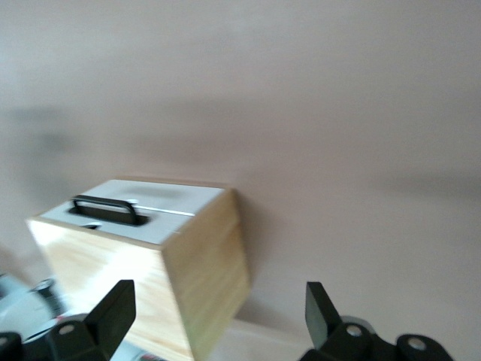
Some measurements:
The camera sees the box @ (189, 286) at a depth of four hundred fifty-five millimetres.
The arm's lateral step to align the jaws with the box is seventy millimetres left.
